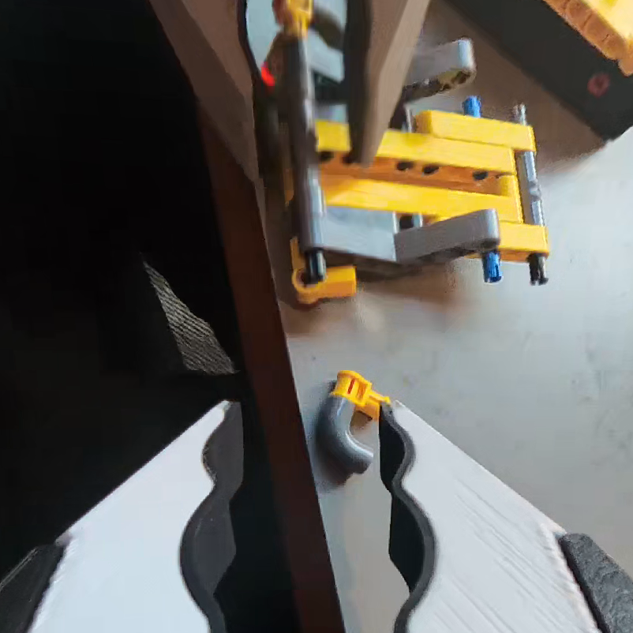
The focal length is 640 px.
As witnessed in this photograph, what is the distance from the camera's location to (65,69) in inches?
12.76

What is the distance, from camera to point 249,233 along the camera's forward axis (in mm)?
189

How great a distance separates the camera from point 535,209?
20.0 cm

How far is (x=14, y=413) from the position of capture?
216 mm

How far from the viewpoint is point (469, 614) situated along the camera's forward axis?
0.075 metres

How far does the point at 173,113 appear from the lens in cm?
36.2

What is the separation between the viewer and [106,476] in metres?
0.215

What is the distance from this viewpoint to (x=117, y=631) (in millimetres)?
72
